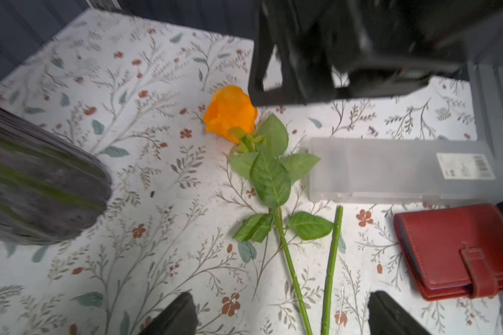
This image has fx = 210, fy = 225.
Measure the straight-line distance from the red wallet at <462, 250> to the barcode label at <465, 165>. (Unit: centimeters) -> 9 cm
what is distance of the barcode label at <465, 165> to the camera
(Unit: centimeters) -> 23 cm
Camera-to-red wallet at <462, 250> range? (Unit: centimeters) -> 19 cm
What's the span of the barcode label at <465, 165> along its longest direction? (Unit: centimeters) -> 5 cm
